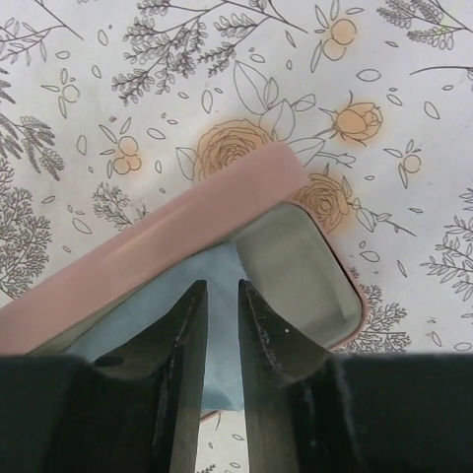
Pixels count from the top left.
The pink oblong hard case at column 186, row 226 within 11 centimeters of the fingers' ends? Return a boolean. True
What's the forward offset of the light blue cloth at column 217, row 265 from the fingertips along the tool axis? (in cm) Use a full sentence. The approach-axis offset between the TCP and the light blue cloth at column 217, row 265 is 1.9 centimeters.
